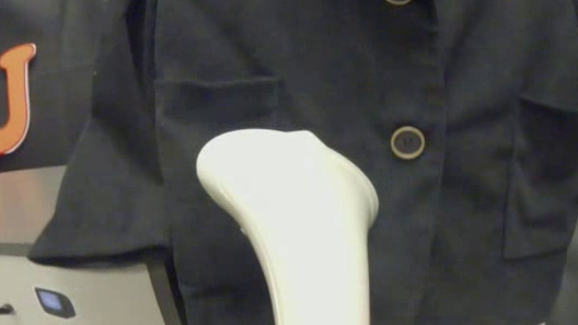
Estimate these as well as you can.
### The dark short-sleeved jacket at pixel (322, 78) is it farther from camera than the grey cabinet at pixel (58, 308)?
no

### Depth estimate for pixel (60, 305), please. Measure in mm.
The camera is 265 mm from pixel (60, 305).

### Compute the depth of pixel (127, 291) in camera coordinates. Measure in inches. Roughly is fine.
I'd say 10 in.

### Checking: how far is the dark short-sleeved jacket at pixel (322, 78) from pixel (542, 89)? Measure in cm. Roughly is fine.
approx 18 cm

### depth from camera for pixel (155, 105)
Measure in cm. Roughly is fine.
About 23 cm.

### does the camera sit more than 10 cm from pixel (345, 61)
yes

